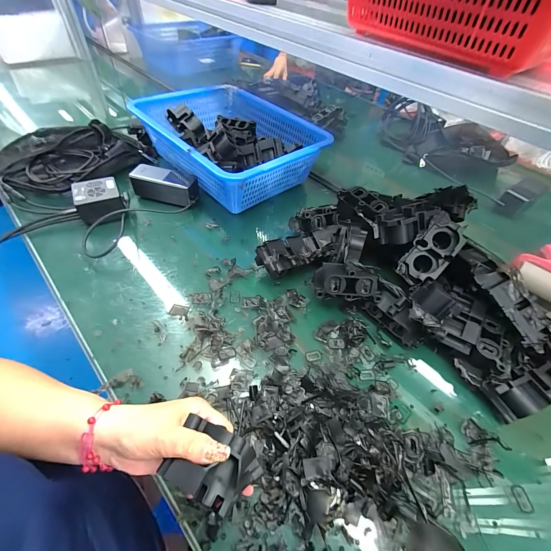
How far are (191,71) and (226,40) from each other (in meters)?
0.312

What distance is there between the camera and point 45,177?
0.602 m

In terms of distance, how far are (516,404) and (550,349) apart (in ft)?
0.341

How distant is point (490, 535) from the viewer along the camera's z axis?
29.0cm

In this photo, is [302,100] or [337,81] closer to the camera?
[302,100]

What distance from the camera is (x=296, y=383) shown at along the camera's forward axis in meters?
0.365

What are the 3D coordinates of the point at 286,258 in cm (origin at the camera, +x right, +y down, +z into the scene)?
(1.8, -2.7, 44.7)

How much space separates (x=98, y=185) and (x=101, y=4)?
5.314 ft

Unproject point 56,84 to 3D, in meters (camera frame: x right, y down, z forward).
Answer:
(-0.958, -0.834, 1.194)

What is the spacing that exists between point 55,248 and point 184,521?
0.476 meters

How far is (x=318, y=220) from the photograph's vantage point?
53.3cm

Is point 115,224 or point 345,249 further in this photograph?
point 115,224

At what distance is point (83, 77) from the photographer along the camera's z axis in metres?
1.316

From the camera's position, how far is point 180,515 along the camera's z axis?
27.7 centimetres

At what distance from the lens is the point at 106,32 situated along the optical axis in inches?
53.14

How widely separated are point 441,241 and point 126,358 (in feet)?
1.616

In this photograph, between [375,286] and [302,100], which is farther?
[302,100]

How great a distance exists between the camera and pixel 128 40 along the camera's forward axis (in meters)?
1.234

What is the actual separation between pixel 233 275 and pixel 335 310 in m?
0.186

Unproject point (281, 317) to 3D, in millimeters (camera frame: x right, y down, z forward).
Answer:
(10, 66, 430)

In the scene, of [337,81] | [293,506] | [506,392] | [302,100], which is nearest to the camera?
[293,506]

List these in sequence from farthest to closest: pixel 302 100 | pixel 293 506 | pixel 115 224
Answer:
pixel 302 100
pixel 115 224
pixel 293 506

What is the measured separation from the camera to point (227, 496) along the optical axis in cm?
20.8
